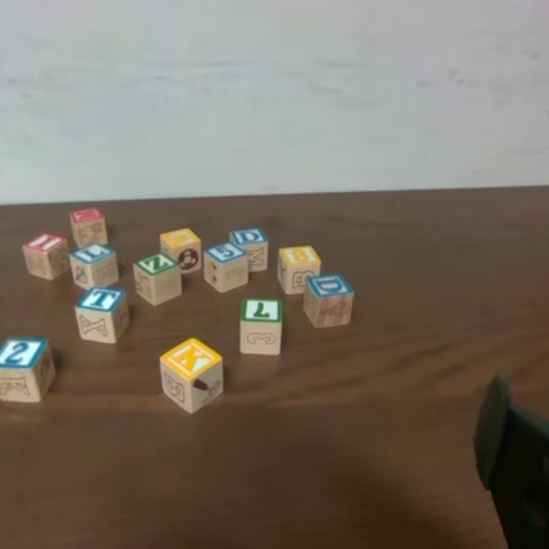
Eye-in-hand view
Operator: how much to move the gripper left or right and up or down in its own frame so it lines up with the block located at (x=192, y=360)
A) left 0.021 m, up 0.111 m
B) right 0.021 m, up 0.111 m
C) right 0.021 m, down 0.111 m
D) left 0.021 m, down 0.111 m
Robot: D
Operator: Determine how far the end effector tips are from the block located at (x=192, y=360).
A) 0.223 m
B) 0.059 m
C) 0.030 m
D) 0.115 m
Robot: A
